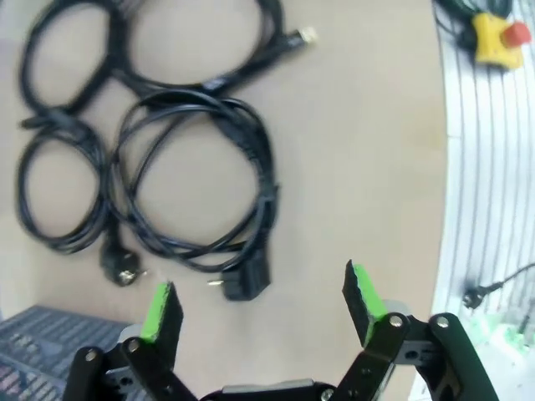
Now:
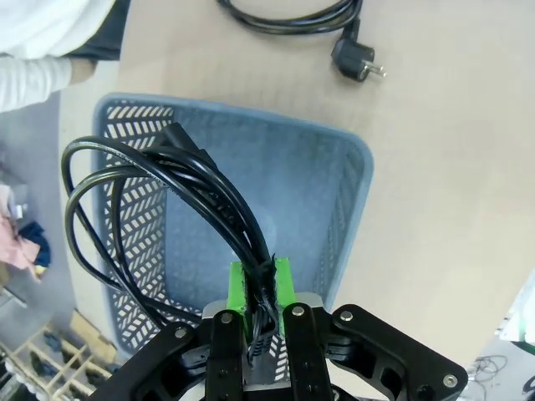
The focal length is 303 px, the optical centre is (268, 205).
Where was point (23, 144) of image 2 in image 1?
out of view
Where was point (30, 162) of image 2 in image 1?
out of view
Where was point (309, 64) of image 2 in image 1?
[96, 270]
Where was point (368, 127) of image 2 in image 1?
hidden
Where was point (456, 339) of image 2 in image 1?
out of view
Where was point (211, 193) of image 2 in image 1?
moved
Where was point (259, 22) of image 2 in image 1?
[49, 242]
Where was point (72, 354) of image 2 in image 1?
out of view
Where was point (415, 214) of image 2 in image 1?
[235, 381]
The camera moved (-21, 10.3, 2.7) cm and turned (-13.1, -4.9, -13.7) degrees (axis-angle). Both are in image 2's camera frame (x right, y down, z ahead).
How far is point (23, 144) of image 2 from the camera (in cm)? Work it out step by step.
Match in image 1: out of view, so can't triangulate
Depth by eye ≈ 155.1 cm
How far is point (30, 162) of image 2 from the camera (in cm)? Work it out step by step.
Match in image 1: out of view, so can't triangulate
Depth by eye ≈ 158.3 cm
